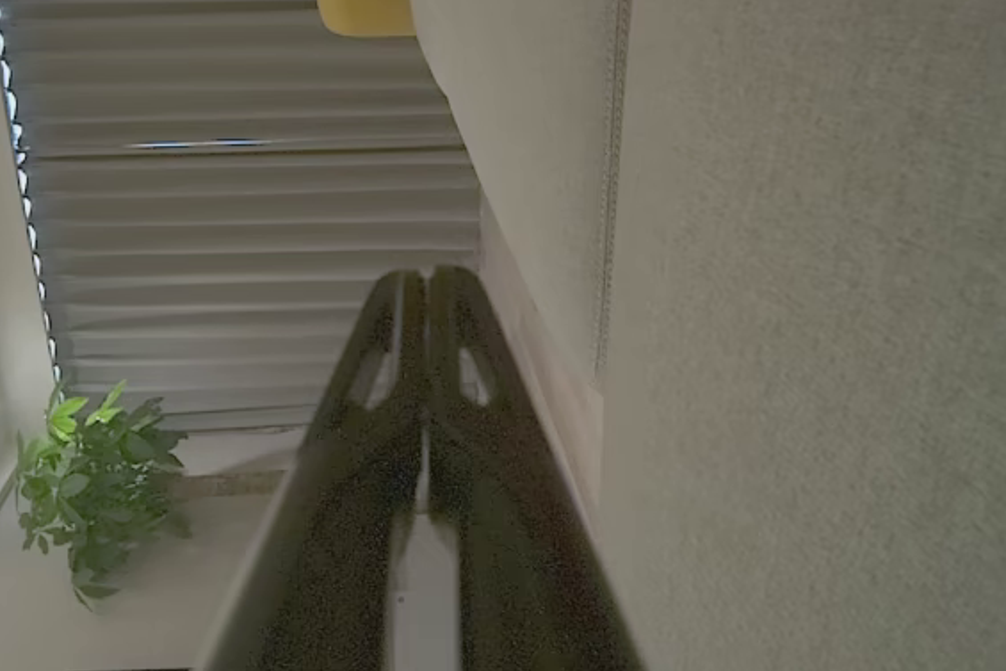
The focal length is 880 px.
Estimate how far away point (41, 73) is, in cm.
380.3
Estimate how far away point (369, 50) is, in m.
3.836
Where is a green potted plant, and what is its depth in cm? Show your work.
Position in the image: (97, 472)
Opposite edges: (24, 544), (168, 430)
Apparent size = √((168 - 24)² + (544 - 430)²) = 184 px
True size ≈ 75.0 cm
Depth = focal length · true size / apparent size = 880 · 75.0 / 184 = 358.7 cm
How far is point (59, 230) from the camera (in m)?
4.057
